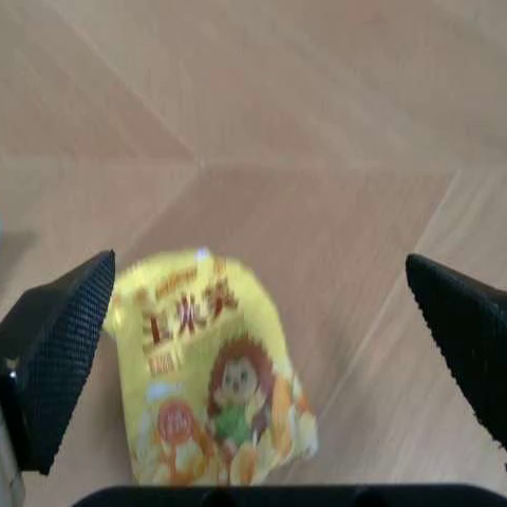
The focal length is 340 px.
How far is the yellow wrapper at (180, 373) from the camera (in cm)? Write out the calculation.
True span ≈ 10.0 cm
Endpoints: (120, 385), (288, 352)
Span in pixels = √((288 - 120)² + (385 - 352)²) = 171 px
Distance from the camera = focal length × true span / span in pixels = 340 × 10.0 / 171 = 19.9 cm
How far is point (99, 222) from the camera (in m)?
0.23
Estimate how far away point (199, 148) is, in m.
0.26
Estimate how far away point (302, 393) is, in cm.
20.4
